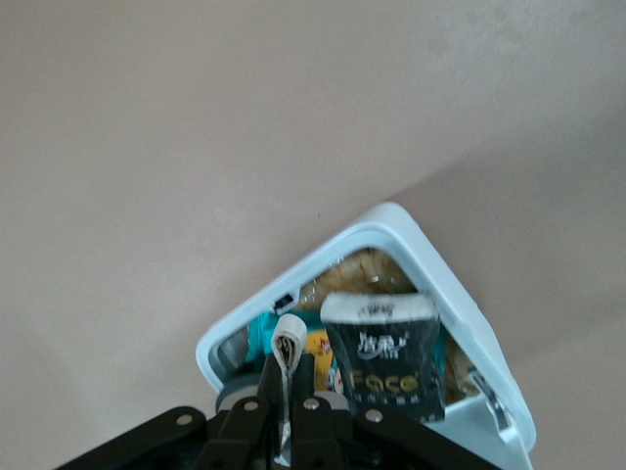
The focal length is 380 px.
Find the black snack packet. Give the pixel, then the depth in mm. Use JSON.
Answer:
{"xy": [381, 363], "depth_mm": 167}

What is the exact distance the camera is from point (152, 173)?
348 millimetres

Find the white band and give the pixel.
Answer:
(287, 341)

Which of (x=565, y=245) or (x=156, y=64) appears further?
(x=156, y=64)

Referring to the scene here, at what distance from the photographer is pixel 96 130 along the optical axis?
0.353m

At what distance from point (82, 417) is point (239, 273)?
0.966ft

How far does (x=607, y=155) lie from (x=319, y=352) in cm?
23.2

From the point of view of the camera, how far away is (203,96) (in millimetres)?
318

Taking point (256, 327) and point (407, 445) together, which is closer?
point (407, 445)

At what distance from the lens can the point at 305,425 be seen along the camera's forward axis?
10.5cm

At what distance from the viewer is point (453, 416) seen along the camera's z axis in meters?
0.216

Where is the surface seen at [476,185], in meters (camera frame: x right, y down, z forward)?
(0.119, -0.038, 0.279)

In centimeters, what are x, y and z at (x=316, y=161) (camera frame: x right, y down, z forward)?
(0.1, -6.1, 30.6)

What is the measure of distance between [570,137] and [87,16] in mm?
400

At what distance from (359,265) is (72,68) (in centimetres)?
33.3

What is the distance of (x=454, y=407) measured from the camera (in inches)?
8.61

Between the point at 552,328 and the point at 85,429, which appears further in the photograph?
the point at 85,429

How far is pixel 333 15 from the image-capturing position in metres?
0.278

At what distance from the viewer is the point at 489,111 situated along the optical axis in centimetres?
26.5
